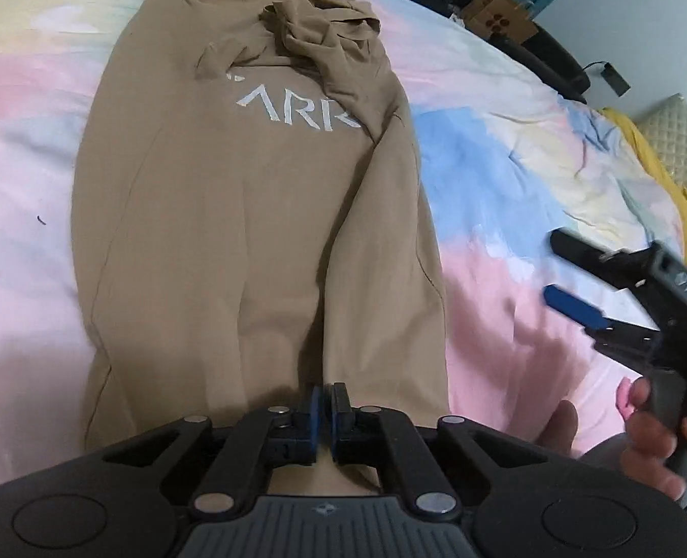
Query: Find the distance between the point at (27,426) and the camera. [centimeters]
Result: ~11.1cm
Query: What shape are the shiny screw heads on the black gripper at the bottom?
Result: The screw heads are round.
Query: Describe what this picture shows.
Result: A tan garment with white lettering is spread out on a pastel multicoloured sheet, with a black gripper at the bottom and a hand holding another black gripper at the right.
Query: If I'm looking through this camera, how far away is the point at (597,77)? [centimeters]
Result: ~145.0cm
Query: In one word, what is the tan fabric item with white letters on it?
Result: Clothing
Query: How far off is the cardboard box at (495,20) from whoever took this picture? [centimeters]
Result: ~149.7cm
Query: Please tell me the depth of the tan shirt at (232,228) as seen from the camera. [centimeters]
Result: ~19.6cm
